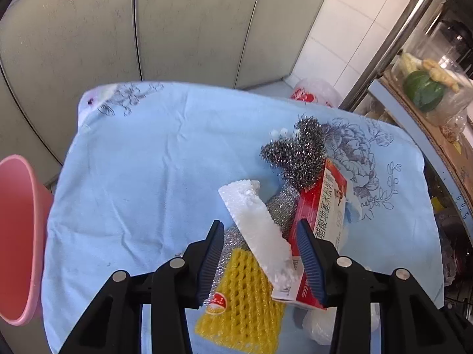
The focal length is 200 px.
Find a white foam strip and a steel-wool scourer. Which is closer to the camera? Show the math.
White foam strip: at (260, 237), depth: about 14.4 cm
Steel-wool scourer: at (296, 155), depth: about 17.5 cm
Compare the depths: 14.4 < 17.5
Closer: white foam strip
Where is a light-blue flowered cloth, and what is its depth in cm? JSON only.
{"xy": [148, 181], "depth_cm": 16.9}
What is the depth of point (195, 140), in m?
0.20
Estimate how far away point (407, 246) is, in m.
0.21
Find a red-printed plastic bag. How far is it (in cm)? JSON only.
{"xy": [312, 93], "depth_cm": 81.6}
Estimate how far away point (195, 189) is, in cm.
17.9
